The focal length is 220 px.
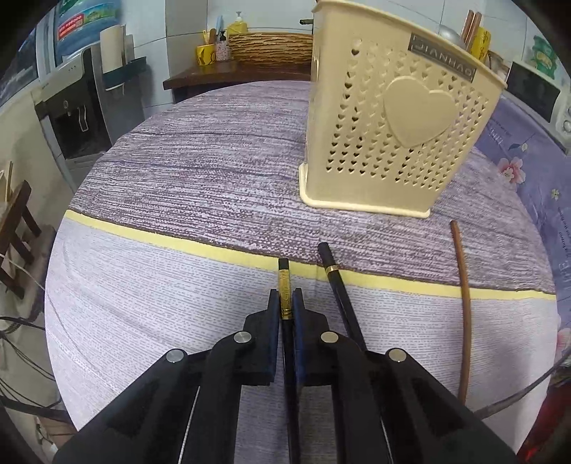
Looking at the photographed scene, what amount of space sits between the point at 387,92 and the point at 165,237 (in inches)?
7.20

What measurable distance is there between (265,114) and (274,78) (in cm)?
41.9

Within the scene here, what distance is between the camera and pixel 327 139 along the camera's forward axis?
13.1cm

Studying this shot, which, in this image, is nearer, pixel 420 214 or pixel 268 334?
pixel 268 334

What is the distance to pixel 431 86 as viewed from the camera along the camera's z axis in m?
0.085

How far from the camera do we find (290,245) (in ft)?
0.515

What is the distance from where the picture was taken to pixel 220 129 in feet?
0.833

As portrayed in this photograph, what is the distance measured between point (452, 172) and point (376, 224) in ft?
0.279

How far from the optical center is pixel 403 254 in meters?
0.158

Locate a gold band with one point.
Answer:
(284,286)

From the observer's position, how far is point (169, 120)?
0.918 feet

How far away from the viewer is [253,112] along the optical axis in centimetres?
29.5

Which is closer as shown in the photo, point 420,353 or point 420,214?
point 420,353

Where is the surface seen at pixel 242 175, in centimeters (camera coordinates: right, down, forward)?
(-4.1, -6.1, 20.0)

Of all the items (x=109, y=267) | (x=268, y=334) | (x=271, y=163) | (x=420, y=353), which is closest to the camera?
(x=268, y=334)

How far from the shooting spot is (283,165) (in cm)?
21.1

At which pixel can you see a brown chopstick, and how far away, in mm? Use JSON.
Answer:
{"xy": [464, 303], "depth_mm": 130}

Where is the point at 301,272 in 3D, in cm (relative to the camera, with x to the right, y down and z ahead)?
(1.0, 2.2, 14.4)

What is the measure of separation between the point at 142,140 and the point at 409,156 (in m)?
0.329

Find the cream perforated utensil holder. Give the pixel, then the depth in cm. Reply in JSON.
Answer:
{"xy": [396, 118], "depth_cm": 10.9}
